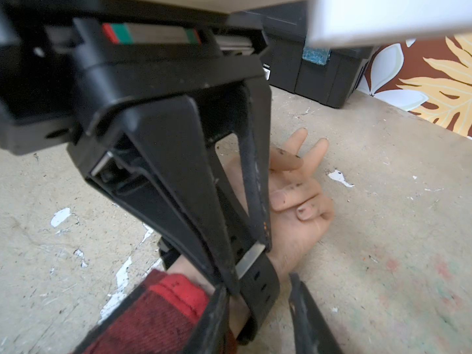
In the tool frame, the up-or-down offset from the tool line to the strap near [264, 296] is 0.012 meters down.
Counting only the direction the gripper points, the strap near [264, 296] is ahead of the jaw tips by 0.008 meters.
